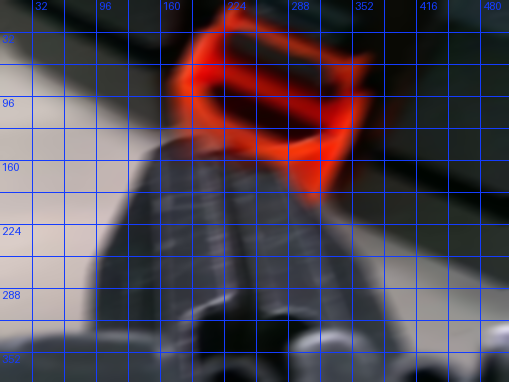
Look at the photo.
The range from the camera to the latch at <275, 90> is 10.5 centimetres.
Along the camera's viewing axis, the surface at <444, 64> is 8.9 centimetres out.
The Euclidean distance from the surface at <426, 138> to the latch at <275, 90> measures 2.3 centimetres.
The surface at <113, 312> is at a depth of 6.2 centimetres.
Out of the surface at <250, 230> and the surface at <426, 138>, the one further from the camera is the surface at <426, 138>.
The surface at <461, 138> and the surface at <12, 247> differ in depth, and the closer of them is the surface at <461, 138>.
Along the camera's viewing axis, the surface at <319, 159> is 10.3 centimetres out.
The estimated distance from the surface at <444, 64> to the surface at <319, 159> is 2.4 centimetres.
